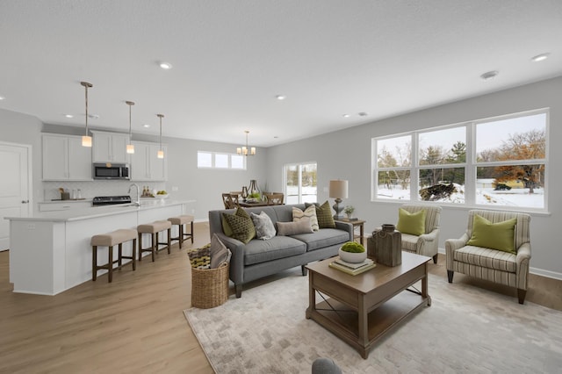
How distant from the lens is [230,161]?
812 centimetres

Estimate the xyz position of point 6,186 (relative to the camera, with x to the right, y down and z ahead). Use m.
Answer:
(-5.19, -0.01, 4.33)

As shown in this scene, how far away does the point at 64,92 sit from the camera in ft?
11.5

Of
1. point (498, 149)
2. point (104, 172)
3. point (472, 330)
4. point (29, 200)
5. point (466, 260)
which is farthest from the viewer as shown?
point (104, 172)

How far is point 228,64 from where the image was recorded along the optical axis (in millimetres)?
2721

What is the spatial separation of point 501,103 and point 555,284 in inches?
102

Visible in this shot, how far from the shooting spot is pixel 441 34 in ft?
7.16

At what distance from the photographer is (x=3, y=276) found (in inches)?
125

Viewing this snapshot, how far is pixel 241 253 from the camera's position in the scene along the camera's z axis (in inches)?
101

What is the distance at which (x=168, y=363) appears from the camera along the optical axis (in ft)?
5.46

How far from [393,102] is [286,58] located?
93.4 inches

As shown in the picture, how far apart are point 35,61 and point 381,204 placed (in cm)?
591

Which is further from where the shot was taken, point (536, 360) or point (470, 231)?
point (470, 231)

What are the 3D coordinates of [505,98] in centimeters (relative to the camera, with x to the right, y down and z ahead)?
(340, -134, 347)

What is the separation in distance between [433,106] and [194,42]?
4.16 metres

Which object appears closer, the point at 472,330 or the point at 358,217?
the point at 472,330

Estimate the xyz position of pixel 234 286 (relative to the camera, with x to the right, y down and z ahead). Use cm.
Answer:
(-59, 126, 290)

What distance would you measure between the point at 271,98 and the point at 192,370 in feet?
11.7

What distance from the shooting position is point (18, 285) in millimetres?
2729

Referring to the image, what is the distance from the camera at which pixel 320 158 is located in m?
6.60

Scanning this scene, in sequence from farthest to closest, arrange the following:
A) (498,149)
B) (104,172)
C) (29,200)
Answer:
(104,172) > (29,200) > (498,149)

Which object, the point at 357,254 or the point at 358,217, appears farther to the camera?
the point at 358,217

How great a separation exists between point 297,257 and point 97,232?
2.77 metres
